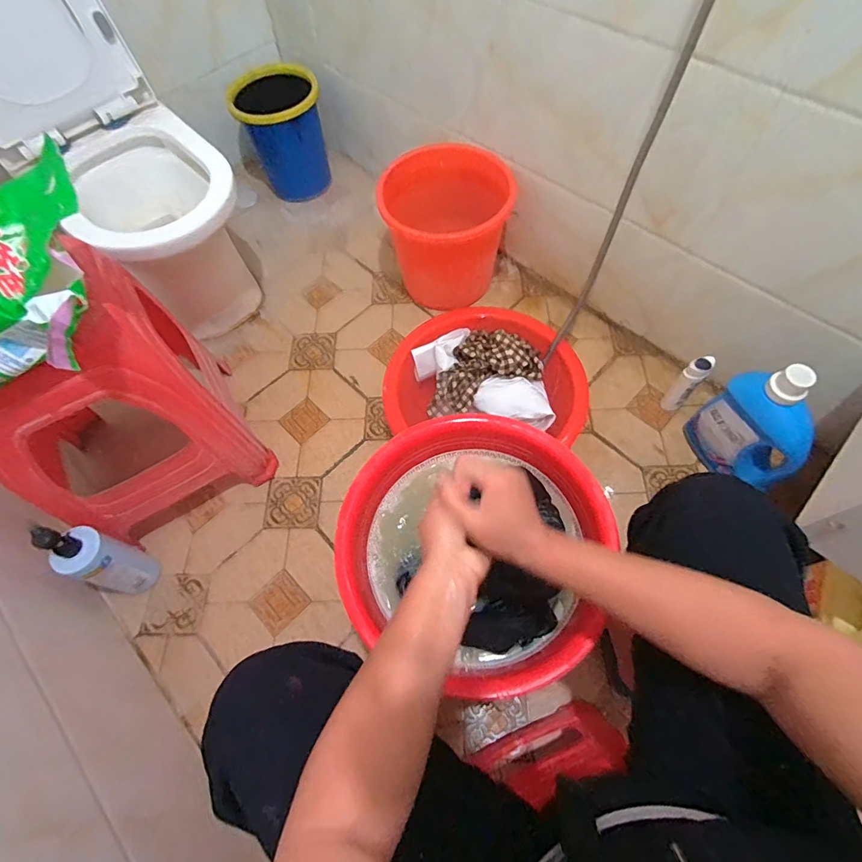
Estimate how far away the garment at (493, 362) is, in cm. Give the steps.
Edge pixels: (428, 410), (542, 361)
True size ≈ 27.3 cm
Size in pixels = sqrt((542 - 428)^2 + (410 - 361)^2) = 124 px
Focal length ≈ 450 px
Distance from the camera = focal length * true size / size in pixels = 450 * 27.3 / 124 = 99.1 cm
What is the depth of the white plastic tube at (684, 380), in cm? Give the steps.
Edge pixels: (711, 355), (662, 409)
True size ≈ 16.2 cm
Size in pixels = sqrt((711 - 662)^2 + (409 - 355)^2) = 73 px
Distance from the camera = focal length * true size / size in pixels = 450 * 16.2 / 73 = 99.9 cm
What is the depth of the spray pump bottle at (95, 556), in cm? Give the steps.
Edge pixels: (29, 533), (158, 579)
True size ≈ 25.4 cm
Size in pixels = sqrt((158 - 29)^2 + (579 - 533)^2) = 137 px
Distance from the camera = focal length * true size / size in pixels = 450 * 25.4 / 137 = 83.4 cm
